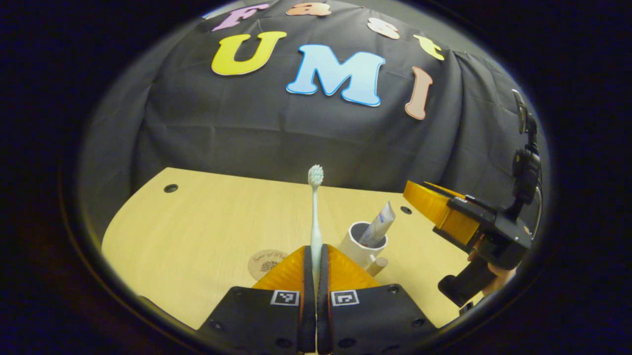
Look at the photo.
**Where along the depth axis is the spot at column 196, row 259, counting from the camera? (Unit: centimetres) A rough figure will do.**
22

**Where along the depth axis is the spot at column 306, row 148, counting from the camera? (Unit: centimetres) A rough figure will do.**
69

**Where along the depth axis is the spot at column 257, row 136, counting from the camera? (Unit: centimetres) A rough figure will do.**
64

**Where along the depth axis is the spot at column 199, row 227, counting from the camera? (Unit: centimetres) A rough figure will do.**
30

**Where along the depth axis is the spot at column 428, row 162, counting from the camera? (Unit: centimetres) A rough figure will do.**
73

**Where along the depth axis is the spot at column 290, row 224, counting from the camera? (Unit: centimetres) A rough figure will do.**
41

